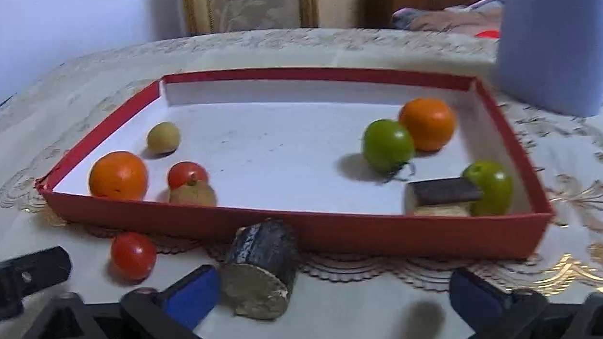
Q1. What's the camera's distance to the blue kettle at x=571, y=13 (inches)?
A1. ~10.9 in

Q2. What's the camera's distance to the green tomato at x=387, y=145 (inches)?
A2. ~8.9 in

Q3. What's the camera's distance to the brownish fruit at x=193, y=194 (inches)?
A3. ~7.6 in

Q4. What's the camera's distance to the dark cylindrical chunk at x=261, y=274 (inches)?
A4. ~5.7 in

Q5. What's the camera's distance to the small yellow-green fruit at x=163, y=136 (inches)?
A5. ~10.3 in

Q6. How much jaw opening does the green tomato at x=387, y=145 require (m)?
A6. ~0.034 m

